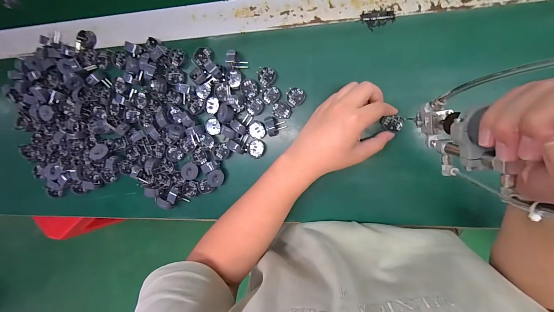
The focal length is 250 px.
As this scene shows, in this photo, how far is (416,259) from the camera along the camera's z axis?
291 mm

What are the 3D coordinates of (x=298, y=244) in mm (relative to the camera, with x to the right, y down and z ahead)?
(33, 134, 376)

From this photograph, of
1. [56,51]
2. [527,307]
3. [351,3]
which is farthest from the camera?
[56,51]

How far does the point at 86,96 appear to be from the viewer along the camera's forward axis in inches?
16.06

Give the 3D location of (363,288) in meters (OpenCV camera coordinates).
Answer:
(0.093, 0.142, 0.266)

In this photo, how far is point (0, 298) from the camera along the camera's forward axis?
1479 mm

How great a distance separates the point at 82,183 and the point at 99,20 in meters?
0.274

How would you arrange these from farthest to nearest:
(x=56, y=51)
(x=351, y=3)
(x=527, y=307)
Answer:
(x=56, y=51) → (x=351, y=3) → (x=527, y=307)

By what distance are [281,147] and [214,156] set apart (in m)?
0.109

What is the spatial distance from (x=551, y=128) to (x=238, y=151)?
31.9cm

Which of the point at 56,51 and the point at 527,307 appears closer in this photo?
the point at 527,307

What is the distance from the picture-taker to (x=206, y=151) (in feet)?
1.312

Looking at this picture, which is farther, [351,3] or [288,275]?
[351,3]

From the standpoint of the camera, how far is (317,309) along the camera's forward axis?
231 mm

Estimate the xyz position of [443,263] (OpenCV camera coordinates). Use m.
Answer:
(0.188, 0.120, 0.280)

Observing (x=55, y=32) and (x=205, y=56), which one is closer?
(x=205, y=56)

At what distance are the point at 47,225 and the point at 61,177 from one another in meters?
0.430

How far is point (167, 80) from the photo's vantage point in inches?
15.40

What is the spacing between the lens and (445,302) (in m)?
0.230

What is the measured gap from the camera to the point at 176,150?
0.408 meters

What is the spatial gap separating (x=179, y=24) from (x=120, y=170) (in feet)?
0.852

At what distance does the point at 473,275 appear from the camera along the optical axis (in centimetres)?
26.5

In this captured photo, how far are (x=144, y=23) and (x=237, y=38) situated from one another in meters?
0.161
